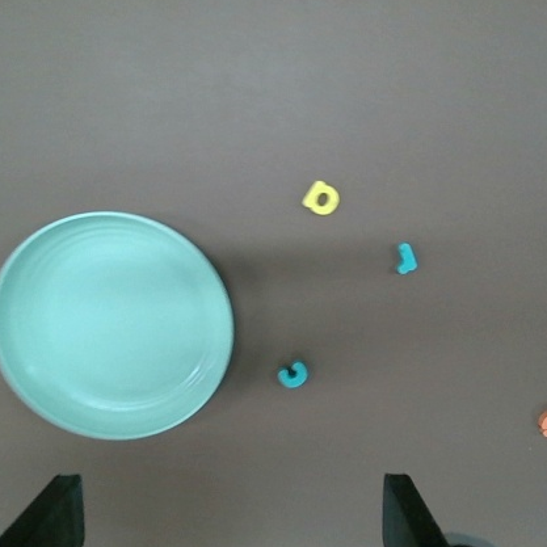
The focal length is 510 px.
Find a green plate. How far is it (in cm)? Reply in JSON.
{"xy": [112, 316], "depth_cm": 43.6}
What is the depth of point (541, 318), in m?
0.464
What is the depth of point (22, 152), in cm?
40.5
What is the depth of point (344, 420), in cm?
47.8
